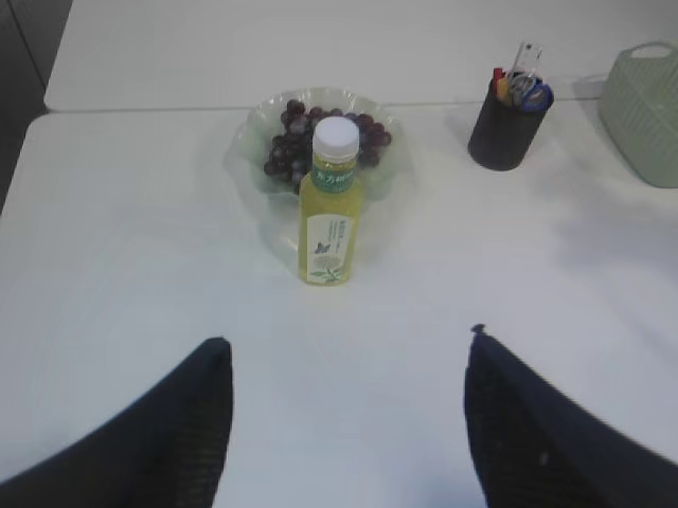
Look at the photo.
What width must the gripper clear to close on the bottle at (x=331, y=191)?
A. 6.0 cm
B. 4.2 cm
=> A
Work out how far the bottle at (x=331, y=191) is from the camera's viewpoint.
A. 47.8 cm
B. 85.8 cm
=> A
